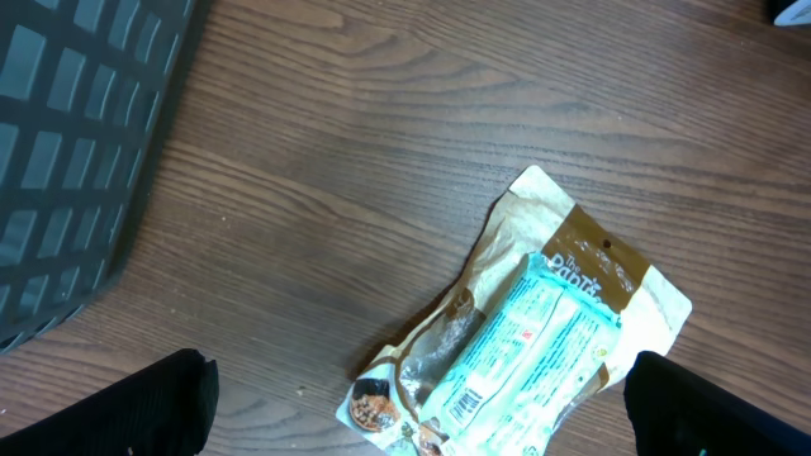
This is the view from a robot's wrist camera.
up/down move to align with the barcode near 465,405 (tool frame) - down by 13.9 cm
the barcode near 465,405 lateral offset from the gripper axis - right by 3.7 cm
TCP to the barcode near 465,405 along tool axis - 11.0 cm
